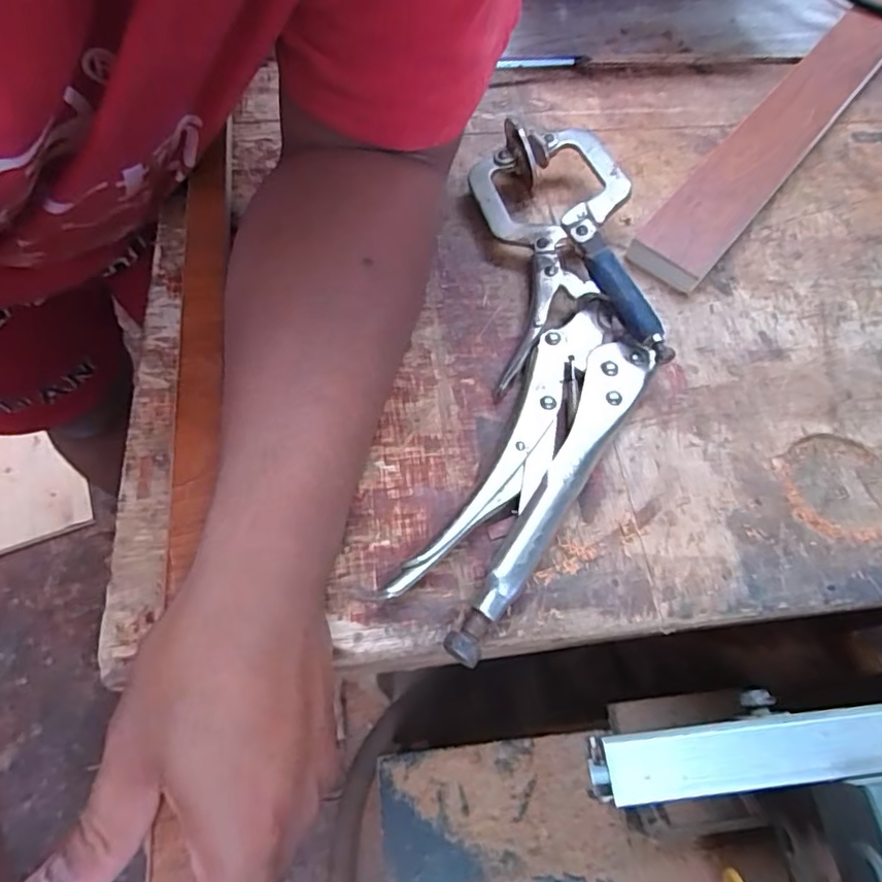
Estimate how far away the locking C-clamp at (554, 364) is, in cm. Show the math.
Opposite edges: (585, 130), (472, 665)
True size ≈ 29.2 cm
Size in pixels = √((585 - 472)² + (665 - 130)²) = 547 px
Focal length ≈ 600 px
Distance from the camera = focal length × true size / size in pixels = 600 × 29.2 / 547 = 32.0 cm
